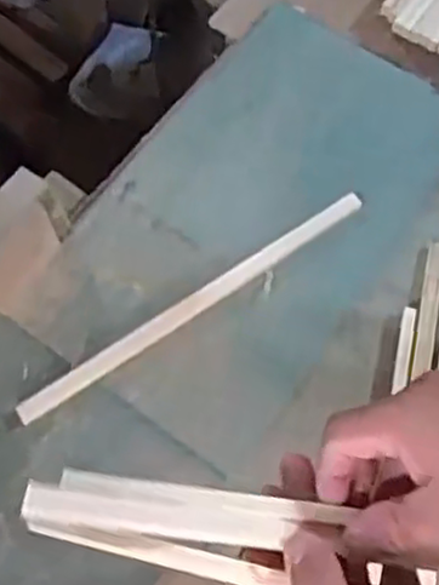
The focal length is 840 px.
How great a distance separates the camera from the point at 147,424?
23.72 inches

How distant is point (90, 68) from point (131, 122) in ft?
0.649

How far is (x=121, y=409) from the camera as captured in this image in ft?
1.991

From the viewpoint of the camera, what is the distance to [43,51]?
129.4 centimetres

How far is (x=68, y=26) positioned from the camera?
4.506 ft

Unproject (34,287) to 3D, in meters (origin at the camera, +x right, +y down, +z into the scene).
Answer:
(-0.141, -0.005, 0.650)

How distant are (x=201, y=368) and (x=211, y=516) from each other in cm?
20.1

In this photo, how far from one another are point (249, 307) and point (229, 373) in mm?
52

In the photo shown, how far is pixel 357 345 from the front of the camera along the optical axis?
624mm

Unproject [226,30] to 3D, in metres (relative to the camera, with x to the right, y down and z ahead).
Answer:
(0.006, -0.242, 0.757)

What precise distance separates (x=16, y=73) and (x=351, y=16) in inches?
25.18

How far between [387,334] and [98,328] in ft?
0.714

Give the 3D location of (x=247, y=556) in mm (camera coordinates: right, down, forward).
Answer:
(15, 129, 425)

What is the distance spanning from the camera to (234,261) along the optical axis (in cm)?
66.4

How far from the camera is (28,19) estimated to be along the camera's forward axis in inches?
54.01

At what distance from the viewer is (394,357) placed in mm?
626

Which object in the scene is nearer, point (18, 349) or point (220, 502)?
point (220, 502)

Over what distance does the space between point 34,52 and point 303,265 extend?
83.6 centimetres

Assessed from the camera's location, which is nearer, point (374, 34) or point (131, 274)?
point (131, 274)

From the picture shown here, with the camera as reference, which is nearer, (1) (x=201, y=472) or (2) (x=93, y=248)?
(1) (x=201, y=472)

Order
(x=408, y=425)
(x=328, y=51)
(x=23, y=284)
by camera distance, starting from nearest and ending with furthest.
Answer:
1. (x=408, y=425)
2. (x=23, y=284)
3. (x=328, y=51)

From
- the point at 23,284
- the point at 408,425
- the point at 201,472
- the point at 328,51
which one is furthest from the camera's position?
the point at 328,51

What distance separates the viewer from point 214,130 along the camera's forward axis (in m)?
0.677
